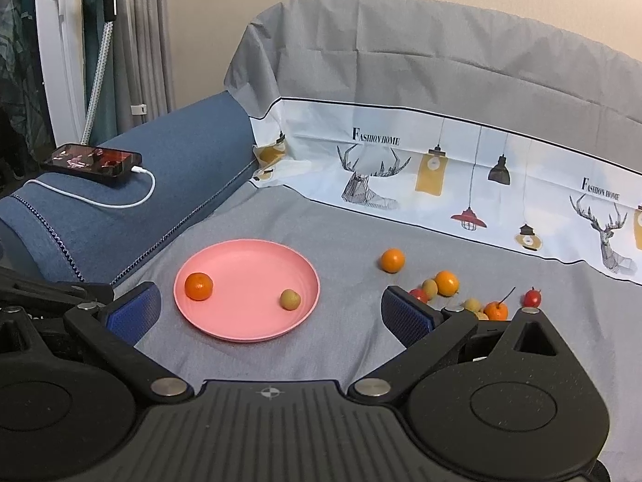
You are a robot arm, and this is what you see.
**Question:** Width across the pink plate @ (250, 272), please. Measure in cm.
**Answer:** 20.2cm or so.

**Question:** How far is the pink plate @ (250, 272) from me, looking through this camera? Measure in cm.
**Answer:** 51.7cm or so.

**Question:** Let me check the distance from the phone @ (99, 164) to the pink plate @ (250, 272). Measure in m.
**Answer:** ~0.280m

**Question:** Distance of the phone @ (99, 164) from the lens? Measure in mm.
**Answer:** 461mm from the camera.

